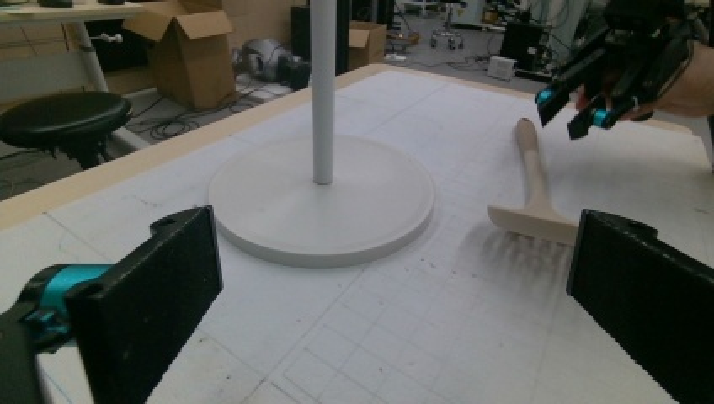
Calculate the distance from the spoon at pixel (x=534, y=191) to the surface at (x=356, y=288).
Approx. 0.212 metres.
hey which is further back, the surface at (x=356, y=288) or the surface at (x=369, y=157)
The surface at (x=369, y=157).
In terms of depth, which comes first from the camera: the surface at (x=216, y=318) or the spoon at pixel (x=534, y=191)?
The surface at (x=216, y=318).
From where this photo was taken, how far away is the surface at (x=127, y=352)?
Approx. 0.059 metres.
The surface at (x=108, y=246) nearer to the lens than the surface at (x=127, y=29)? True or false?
True.
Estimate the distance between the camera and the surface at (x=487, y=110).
Approx. 0.564 metres.
